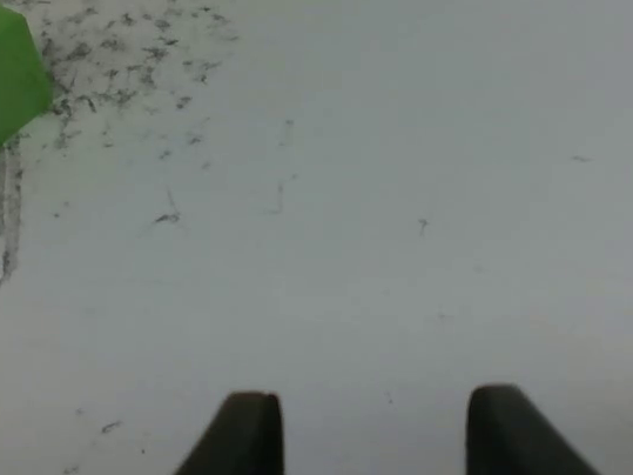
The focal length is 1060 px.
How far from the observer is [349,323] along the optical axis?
27.0 cm

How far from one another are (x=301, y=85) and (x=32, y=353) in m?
0.124

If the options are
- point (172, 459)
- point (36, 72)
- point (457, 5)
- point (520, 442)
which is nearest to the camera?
point (520, 442)

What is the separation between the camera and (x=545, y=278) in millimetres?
276

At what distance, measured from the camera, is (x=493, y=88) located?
333mm

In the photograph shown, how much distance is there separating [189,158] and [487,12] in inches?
4.66

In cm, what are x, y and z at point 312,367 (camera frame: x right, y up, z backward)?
(-0.1, -3.2, -26.1)

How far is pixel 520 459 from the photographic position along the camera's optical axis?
3.80 inches

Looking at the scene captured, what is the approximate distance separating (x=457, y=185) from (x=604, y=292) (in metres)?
0.054

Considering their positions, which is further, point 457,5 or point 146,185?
point 457,5

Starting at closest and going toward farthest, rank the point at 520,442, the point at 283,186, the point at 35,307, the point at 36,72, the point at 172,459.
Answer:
the point at 520,442
the point at 172,459
the point at 35,307
the point at 283,186
the point at 36,72

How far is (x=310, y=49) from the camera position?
355 millimetres

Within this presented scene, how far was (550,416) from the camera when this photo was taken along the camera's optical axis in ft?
0.810

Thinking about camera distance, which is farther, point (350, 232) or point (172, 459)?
point (350, 232)

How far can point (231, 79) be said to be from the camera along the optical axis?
0.346 m

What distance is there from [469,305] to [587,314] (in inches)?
1.16

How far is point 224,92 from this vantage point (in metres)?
0.341

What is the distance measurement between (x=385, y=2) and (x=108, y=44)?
97 millimetres

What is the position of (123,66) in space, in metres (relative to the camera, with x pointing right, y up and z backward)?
(-0.065, 0.057, -0.356)

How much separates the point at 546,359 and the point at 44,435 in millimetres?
121

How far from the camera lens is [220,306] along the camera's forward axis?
278mm

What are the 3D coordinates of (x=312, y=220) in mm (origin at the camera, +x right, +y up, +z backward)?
(-1, 5, -298)

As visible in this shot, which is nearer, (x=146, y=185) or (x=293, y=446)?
(x=293, y=446)
